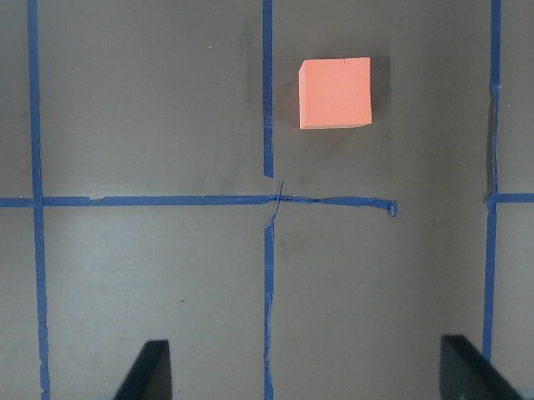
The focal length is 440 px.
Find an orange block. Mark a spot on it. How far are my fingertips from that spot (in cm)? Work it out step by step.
Where the fingertips would meet: at (302, 348), depth ≈ 16.0 cm
Orange block: at (334, 86), depth ≈ 40.5 cm
Forward = object depth − fingertip depth = 40.5 − 16.0 = 24.5 cm
Right of the fingertips ≈ 4.8 cm
Down from the fingertips ≈ -15.1 cm
Total distance = √(forward² + right² + down²) = √(24.5² + 4.8² + (-15.1)²) = 29.2 cm
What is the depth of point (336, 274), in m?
0.478
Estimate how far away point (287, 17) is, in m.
0.456
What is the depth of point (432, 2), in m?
0.455
